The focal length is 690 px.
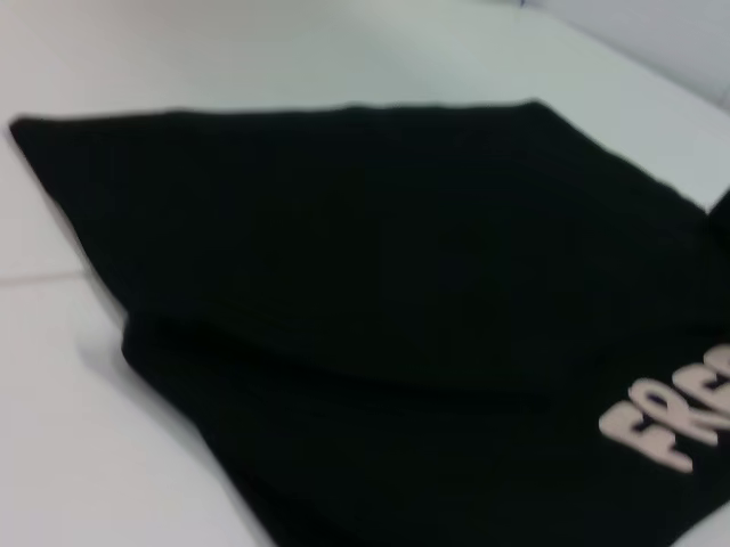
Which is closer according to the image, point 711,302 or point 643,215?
point 711,302

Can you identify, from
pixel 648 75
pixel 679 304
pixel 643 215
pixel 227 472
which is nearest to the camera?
pixel 227 472

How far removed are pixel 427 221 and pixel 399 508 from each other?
24.0 centimetres

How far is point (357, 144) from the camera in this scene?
1.783ft

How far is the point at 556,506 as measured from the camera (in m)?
0.296

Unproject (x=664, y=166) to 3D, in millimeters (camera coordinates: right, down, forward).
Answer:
(303, -109, 694)

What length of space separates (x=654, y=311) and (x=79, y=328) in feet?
1.126

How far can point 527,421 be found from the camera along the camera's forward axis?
13.25 inches

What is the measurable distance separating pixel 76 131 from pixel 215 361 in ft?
0.741

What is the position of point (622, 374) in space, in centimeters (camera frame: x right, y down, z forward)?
(14.6, 5.4, 38.7)

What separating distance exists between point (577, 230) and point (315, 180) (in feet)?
0.658

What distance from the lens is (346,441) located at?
296 mm

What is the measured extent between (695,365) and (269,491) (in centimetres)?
27.2

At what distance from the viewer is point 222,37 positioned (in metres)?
0.658

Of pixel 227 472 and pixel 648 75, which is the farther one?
pixel 648 75

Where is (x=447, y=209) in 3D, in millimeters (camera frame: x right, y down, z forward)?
(64, -49, 496)

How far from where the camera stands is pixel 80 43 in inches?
22.17

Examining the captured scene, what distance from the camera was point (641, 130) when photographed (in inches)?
30.09

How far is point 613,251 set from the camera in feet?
1.665

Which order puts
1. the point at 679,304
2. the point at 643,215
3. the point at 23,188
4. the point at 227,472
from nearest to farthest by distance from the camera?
1. the point at 227,472
2. the point at 23,188
3. the point at 679,304
4. the point at 643,215

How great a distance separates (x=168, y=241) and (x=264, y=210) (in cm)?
7.2

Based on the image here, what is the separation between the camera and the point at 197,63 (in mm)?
594

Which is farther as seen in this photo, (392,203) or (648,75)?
(648,75)
